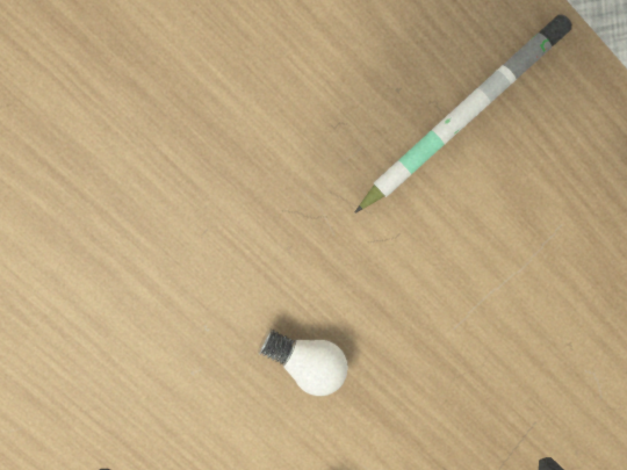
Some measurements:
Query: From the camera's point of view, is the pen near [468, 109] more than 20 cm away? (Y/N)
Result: Y
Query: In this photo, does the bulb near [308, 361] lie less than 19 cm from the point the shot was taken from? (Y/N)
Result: N
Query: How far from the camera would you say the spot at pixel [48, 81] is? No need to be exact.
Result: Approximately 25 cm
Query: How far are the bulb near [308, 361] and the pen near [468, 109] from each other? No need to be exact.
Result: Approximately 12 cm
